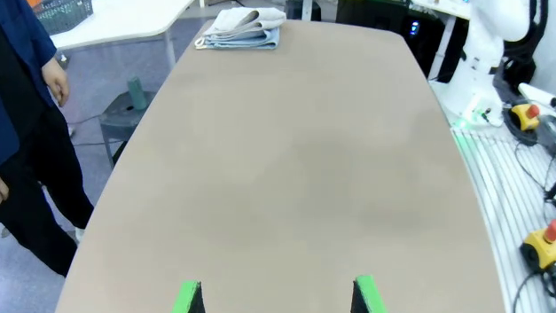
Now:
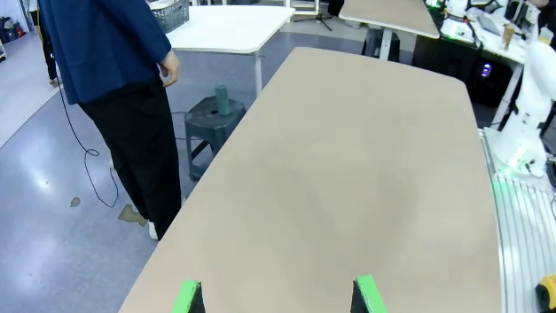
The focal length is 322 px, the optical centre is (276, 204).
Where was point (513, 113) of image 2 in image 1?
[461, 60]
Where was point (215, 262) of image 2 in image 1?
[136, 294]
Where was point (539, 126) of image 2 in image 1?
[491, 71]
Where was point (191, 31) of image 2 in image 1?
[95, 23]
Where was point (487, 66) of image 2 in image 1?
[415, 24]
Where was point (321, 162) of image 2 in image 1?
[250, 141]
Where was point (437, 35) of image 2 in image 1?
out of view
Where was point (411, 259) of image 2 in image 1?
[385, 245]
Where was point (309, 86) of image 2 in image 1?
[227, 57]
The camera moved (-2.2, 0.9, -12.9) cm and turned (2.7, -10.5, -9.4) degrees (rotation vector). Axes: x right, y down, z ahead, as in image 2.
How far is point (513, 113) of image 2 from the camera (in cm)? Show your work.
In image 1: (461, 60)
Lens distortion: too large to triangulate
Estimated depth: about 76.3 cm
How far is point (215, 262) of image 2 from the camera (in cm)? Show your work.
In image 1: (136, 294)
Lens distortion: too large to triangulate
Estimated depth: about 51.0 cm
